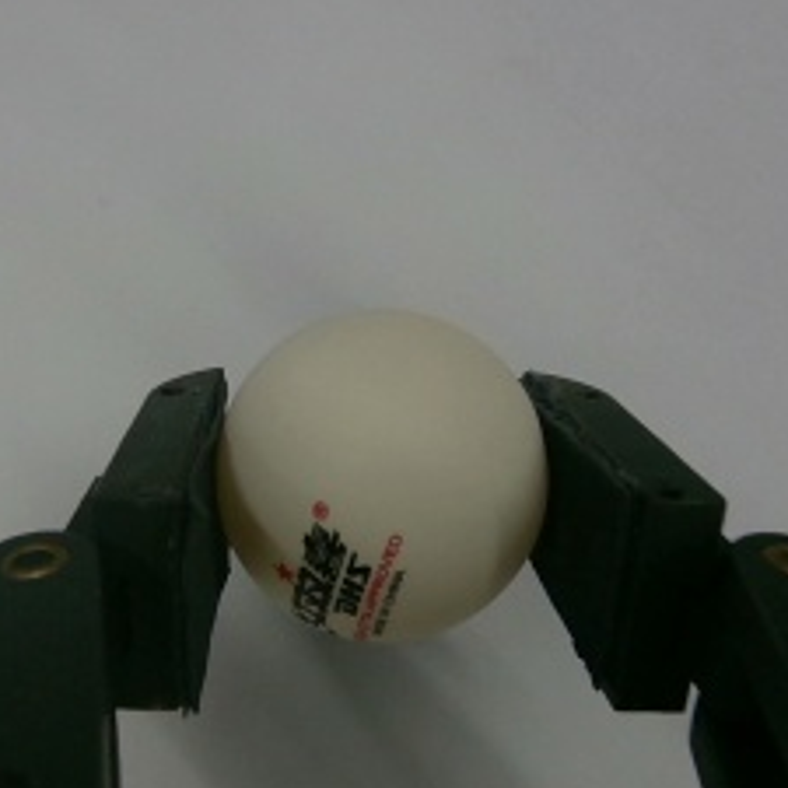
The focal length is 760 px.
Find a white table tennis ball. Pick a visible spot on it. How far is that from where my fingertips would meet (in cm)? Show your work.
Where the fingertips would meet: pixel (370, 432), depth ≈ 11.2 cm
White table tennis ball: pixel (379, 446), depth ≈ 6.7 cm
Ahead = object depth − fingertip depth = 6.7 − 11.2 = -4.5 cm
Right of the fingertips ≈ -0.3 cm
Down from the fingertips ≈ -0.1 cm
Distance = √(ahead² + right² + down²) = √((-4.5)² + (-0.3)² + (-0.1)²) = 4.5 cm
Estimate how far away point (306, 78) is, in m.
0.18
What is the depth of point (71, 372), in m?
0.14
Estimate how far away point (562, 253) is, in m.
0.16
